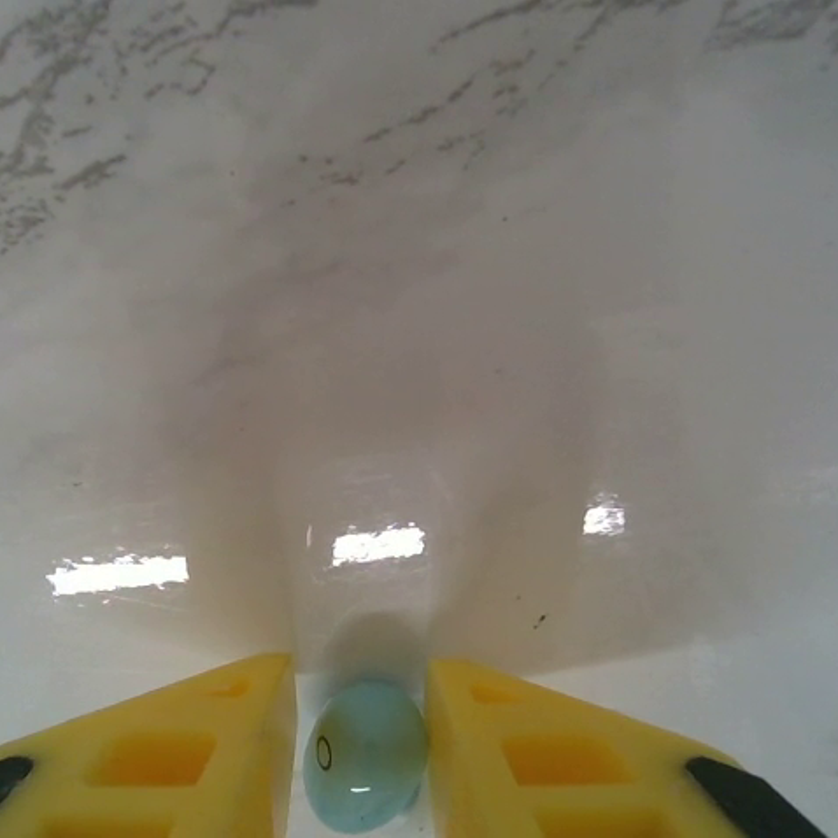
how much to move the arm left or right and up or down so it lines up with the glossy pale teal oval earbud 0.1 cm to the right, then 0.3 cm down
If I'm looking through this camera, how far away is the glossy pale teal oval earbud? around 8.8 cm
